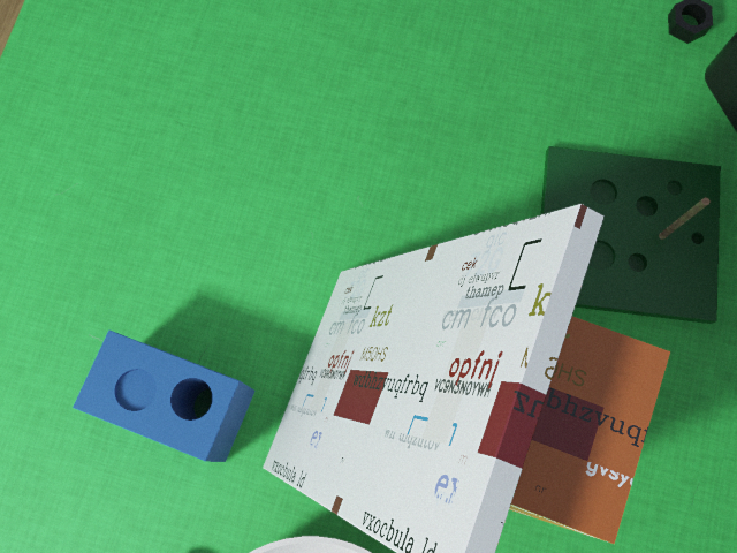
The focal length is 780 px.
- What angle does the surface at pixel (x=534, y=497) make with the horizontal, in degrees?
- About 0°.
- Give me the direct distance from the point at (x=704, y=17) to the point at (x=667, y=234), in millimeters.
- About 166 mm.
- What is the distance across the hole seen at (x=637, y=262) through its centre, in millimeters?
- About 12 mm.
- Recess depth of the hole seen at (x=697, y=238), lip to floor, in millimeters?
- About 8 mm.
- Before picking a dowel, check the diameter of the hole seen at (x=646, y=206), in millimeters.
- About 14 mm.
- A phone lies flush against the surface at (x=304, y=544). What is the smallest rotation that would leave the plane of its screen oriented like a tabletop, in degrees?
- About 68°.
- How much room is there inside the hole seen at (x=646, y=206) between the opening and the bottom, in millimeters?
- About 8 mm.
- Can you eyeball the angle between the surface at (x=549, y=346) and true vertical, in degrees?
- About 68°.
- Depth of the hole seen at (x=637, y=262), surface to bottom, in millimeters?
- About 7 mm.
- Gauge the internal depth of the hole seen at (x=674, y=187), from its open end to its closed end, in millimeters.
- About 4 mm.
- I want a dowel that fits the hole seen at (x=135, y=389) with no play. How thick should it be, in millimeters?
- About 24 mm.
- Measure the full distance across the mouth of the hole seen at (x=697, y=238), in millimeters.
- About 8 mm.
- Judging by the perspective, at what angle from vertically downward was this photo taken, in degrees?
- About 14°.
